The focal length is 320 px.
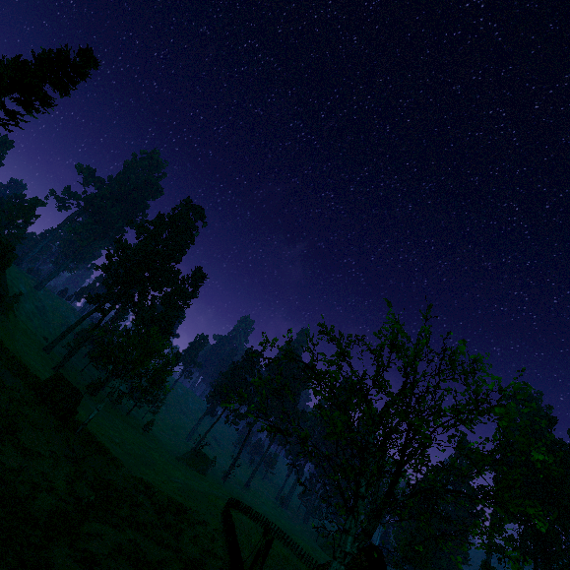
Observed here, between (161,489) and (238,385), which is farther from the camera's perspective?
(238,385)

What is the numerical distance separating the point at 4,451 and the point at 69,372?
51633mm

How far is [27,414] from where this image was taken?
20.6 meters

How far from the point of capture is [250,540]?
36779 mm

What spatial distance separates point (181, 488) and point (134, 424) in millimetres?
32738

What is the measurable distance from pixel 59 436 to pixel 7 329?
1607 centimetres

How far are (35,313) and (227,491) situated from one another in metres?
61.0

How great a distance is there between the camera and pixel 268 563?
37562 millimetres

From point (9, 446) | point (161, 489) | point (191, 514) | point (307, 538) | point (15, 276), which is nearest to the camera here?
point (9, 446)

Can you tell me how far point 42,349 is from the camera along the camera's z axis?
56.0 metres

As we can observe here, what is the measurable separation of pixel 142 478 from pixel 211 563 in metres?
13.2

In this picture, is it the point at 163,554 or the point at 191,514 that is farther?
the point at 191,514

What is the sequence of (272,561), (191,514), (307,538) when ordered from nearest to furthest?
1. (191,514)
2. (272,561)
3. (307,538)

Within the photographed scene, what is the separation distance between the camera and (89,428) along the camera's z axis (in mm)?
32736

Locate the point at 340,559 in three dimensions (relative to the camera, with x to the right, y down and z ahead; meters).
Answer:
(2.21, 10.99, 12.31)

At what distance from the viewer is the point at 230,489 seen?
65.3m

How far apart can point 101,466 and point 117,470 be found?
2195 millimetres

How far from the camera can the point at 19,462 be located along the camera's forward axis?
16409 millimetres

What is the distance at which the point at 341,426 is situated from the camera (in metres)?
10.1

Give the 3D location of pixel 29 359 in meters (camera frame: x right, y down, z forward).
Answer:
(-28.13, 8.29, 34.52)

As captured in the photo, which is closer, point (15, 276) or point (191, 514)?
point (191, 514)

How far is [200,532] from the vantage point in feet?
86.3

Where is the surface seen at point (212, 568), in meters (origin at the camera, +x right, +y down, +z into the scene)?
(-4.76, 18.62, 20.20)
